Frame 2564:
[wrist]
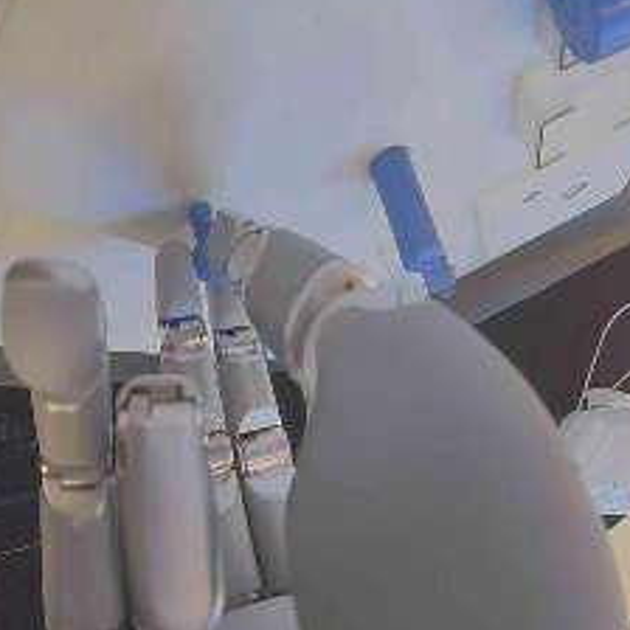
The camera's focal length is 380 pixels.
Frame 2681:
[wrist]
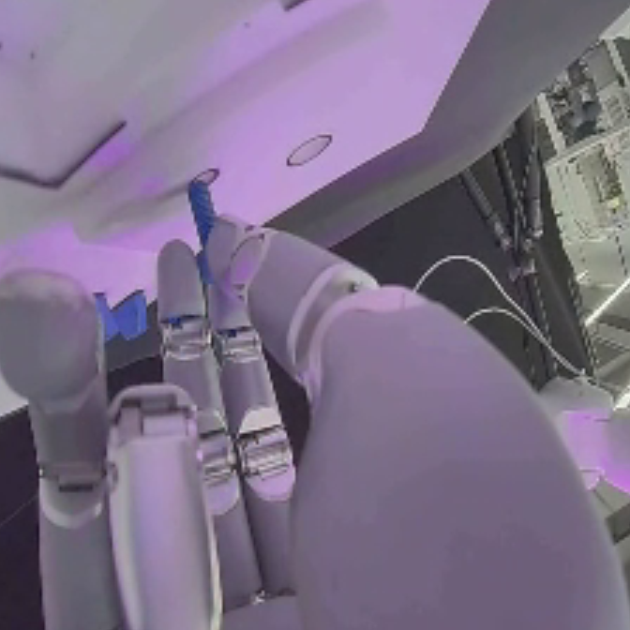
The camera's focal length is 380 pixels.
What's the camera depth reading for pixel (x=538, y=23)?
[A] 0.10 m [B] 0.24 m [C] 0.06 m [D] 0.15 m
D

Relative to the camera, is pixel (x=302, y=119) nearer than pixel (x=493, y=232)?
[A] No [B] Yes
B

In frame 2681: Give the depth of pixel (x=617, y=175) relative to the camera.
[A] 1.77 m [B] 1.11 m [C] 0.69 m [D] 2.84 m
D

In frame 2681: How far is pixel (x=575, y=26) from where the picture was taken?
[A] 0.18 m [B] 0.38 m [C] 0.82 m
A

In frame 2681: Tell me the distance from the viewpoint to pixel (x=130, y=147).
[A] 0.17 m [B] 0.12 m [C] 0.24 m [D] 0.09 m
D

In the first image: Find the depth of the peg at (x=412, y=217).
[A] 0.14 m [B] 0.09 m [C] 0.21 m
A

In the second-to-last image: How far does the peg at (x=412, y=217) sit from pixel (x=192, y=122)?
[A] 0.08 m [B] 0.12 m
A

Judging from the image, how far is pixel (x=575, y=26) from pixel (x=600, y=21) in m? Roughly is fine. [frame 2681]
0.03 m.

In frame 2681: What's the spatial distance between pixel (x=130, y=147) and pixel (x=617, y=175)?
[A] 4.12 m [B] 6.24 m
A

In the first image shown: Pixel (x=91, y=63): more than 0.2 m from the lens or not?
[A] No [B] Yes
A

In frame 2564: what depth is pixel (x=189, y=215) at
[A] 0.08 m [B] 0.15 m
B

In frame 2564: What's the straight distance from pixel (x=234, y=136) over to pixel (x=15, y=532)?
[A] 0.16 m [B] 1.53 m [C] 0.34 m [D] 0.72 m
D

